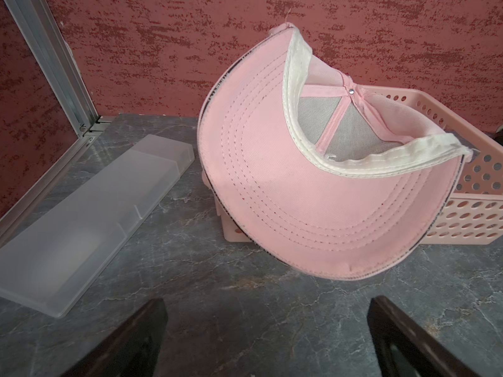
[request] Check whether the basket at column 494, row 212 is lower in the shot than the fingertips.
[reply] No.
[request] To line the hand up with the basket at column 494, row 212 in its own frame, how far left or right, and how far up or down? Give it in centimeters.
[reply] It's 23.0 centimeters right and 3.0 centimeters down.
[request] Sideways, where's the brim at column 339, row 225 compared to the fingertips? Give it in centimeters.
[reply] Close to 4.8 centimeters right.
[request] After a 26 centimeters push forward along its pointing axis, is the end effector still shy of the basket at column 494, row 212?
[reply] no
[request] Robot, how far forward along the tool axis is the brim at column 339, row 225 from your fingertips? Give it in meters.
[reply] Close to 0.053 meters.
